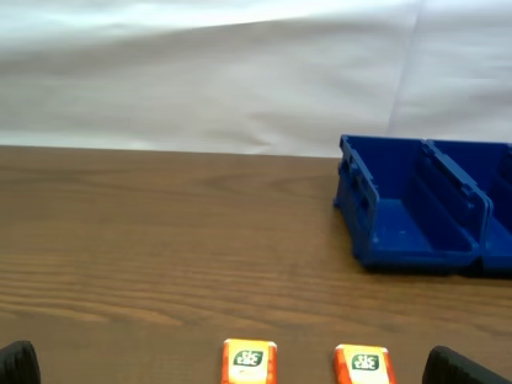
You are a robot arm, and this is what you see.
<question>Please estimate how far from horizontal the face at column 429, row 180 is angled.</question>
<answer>Approximately 89°</answer>
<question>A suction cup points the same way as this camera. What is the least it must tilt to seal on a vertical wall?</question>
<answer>Approximately 29°</answer>
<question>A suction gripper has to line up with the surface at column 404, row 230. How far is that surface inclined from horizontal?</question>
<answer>Approximately 1°</answer>
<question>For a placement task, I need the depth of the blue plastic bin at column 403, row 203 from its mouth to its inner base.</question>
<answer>Approximately 0.080 meters</answer>
